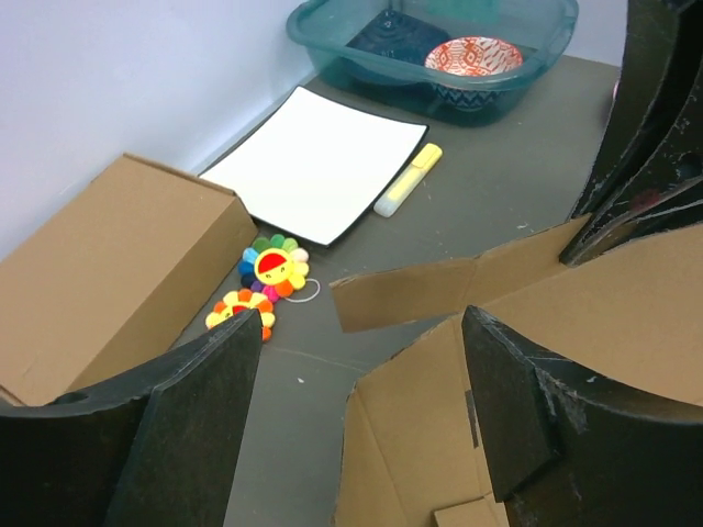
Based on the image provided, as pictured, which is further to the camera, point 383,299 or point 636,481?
point 383,299

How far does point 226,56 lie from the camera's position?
576mm

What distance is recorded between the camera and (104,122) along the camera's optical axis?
48.5 cm

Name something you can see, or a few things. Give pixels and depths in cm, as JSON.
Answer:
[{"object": "yellow marker", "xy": [409, 179], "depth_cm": 49.4}]

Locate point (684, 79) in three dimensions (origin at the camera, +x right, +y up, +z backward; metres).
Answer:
(0.093, 0.052, -0.120)

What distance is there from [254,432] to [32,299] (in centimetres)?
24.8

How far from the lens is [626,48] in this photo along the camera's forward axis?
0.429ft

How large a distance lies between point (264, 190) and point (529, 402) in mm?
460

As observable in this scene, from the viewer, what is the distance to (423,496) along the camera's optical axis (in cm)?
25.8

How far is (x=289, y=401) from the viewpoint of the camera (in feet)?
1.231

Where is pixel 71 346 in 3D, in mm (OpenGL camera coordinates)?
(-245, -71, -365)

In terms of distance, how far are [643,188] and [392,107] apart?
49.2cm

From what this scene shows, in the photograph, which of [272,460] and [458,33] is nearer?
[272,460]

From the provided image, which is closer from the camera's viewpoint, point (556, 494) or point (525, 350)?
point (556, 494)

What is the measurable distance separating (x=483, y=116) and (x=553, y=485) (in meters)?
0.542

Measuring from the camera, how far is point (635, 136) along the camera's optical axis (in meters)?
0.142

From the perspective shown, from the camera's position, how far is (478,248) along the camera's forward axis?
17.39 inches

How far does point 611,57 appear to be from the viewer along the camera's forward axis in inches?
23.46
